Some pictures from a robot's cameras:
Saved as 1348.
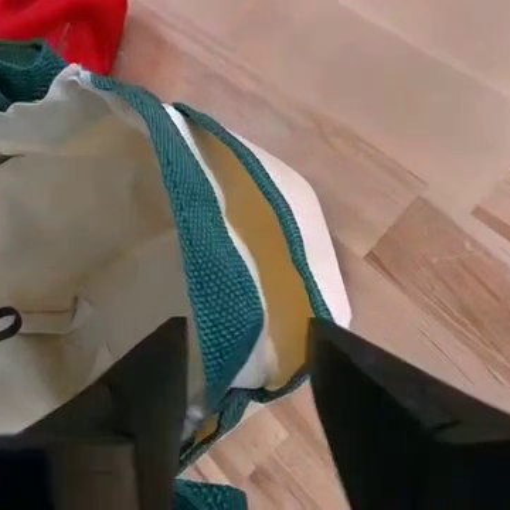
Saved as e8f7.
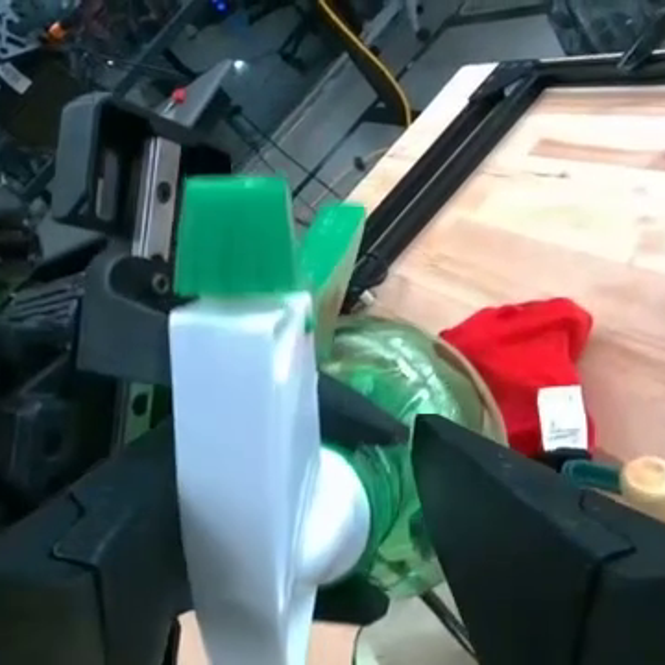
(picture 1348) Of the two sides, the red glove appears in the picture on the left.
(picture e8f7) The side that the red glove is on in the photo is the right.
